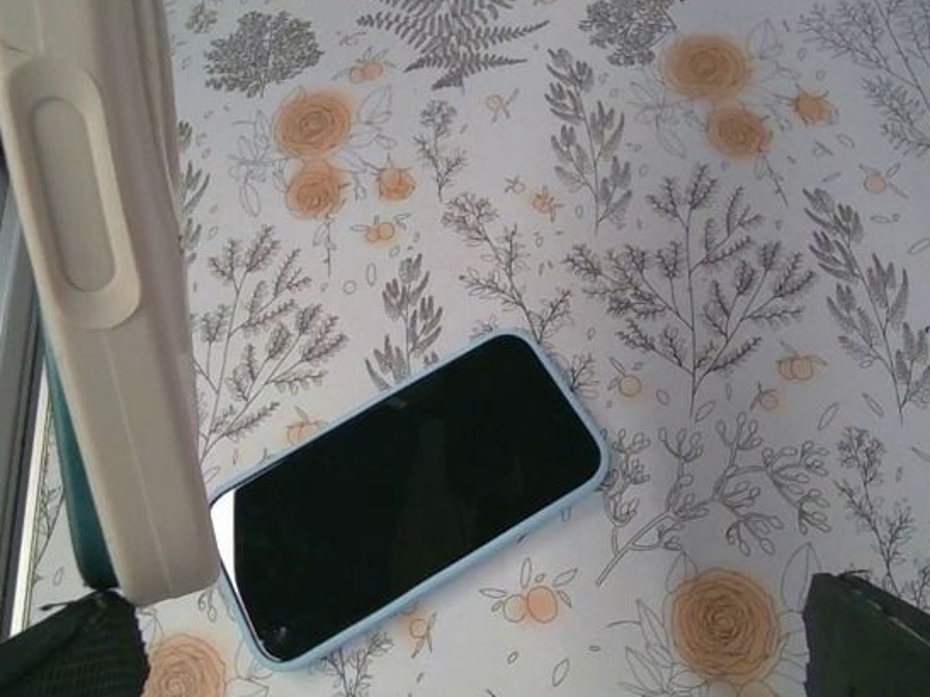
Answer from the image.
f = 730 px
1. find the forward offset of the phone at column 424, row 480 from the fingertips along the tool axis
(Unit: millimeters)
approx. 162 mm
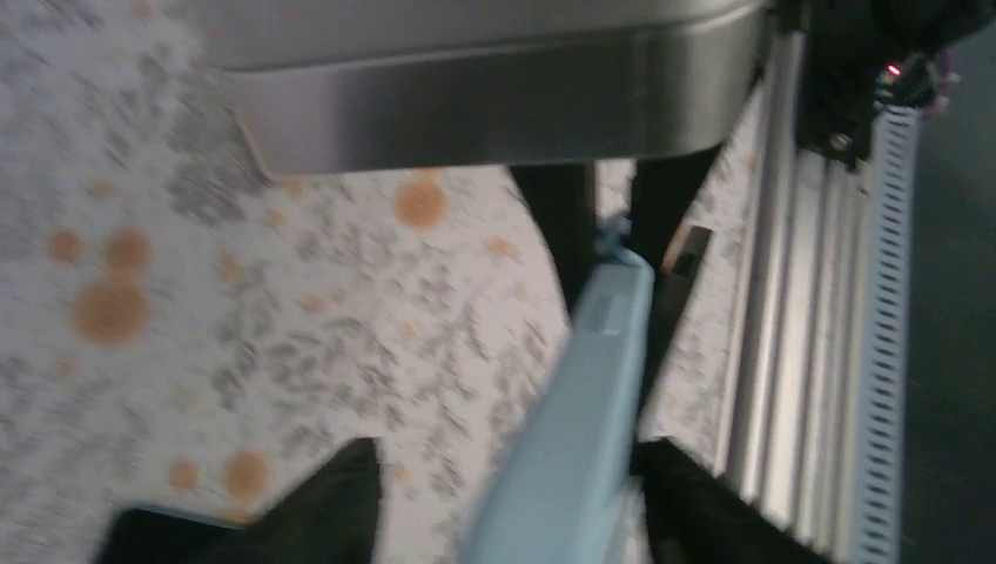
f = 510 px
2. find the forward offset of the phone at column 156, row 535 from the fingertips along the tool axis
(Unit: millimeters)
approx. 139 mm
